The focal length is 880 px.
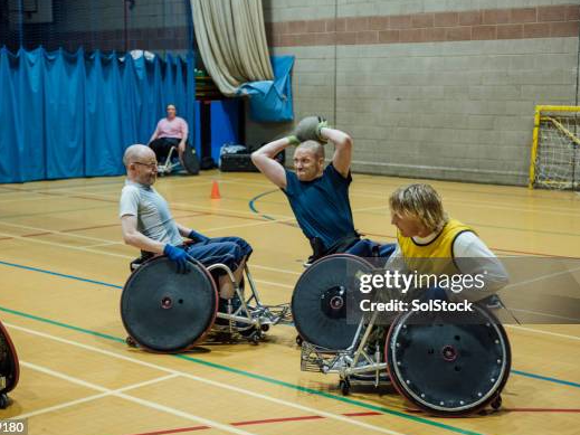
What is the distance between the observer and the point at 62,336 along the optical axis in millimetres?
6142

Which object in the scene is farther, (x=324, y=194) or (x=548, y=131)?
(x=548, y=131)

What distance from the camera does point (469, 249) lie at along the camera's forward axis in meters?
4.42

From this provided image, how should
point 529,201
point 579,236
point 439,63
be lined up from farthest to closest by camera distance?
point 439,63, point 529,201, point 579,236

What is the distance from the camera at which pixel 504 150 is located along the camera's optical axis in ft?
52.6

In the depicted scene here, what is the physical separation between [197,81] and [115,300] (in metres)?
13.1

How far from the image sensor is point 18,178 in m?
16.3

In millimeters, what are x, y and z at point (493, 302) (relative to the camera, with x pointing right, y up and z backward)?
(1065, -445, -4617)

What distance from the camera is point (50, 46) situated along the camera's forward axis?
16.8m

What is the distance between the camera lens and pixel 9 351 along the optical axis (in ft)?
15.2

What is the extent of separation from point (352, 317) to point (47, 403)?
70.9 inches

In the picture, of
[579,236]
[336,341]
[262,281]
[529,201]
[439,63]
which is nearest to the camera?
[336,341]

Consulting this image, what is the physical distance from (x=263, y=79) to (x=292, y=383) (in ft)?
48.0

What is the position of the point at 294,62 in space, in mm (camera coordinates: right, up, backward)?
(97, 3356, -19006)

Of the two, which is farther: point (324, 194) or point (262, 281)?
point (262, 281)

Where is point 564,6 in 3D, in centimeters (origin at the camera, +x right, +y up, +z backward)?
(466, 358, -1492)

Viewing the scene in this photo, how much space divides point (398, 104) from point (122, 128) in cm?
560

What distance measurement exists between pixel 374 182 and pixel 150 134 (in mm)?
5048

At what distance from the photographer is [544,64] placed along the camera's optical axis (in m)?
15.3

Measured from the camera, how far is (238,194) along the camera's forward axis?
14.9m

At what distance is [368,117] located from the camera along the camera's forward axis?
17878mm

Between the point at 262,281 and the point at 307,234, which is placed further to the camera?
the point at 262,281

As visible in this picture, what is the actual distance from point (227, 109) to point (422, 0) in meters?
5.34
